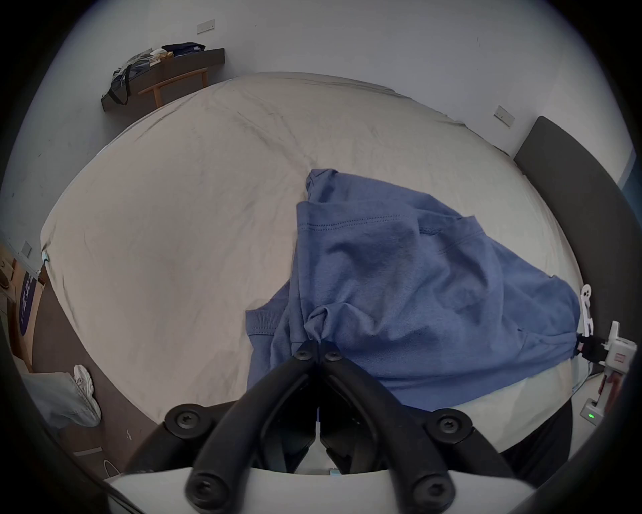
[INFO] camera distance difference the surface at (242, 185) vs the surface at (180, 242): 41 millimetres
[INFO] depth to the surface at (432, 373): 127 millimetres
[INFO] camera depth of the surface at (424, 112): 642 millimetres
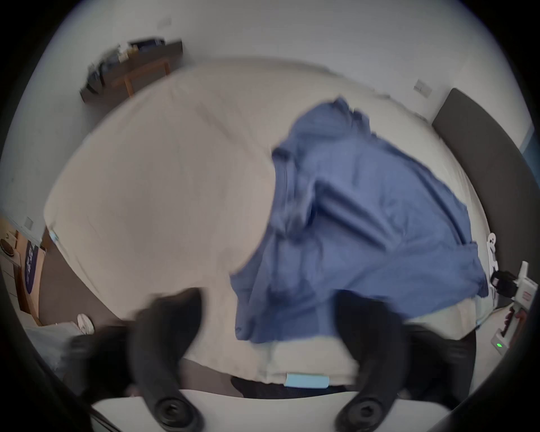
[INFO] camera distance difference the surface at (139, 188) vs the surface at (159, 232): 42 millimetres
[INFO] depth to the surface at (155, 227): 224 millimetres
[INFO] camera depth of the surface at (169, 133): 339 millimetres
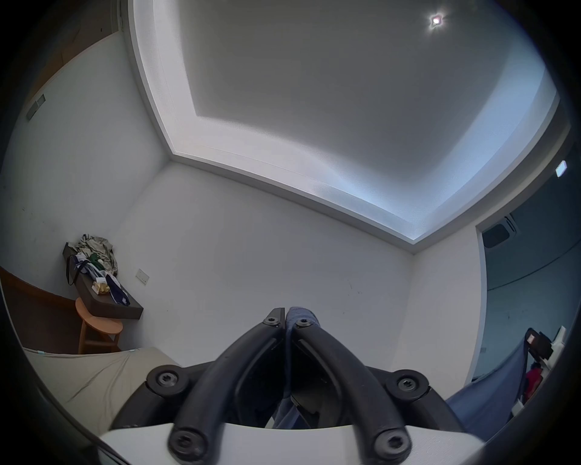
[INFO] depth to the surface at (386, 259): 1528 millimetres
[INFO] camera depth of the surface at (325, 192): 1627 millimetres
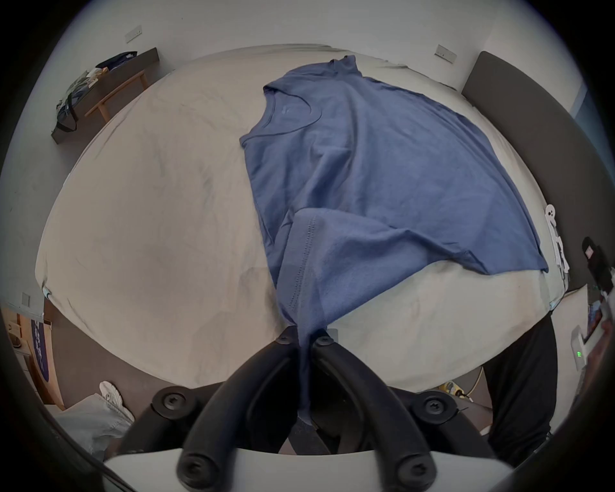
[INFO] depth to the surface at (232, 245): 168 millimetres
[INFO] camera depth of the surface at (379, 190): 199 millimetres
